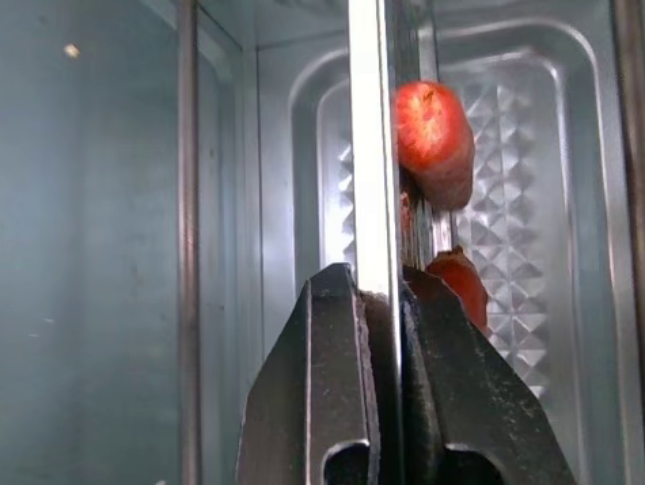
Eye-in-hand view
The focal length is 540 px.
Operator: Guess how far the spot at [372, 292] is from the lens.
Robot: 3.0 inches
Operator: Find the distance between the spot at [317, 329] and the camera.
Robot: 2.8 inches
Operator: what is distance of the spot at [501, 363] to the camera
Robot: 2.6 inches
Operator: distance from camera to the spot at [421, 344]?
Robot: 2.7 inches
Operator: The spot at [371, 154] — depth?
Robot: 3.2 inches
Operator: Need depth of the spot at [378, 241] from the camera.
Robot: 3.1 inches
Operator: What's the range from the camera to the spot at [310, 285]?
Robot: 3.1 inches
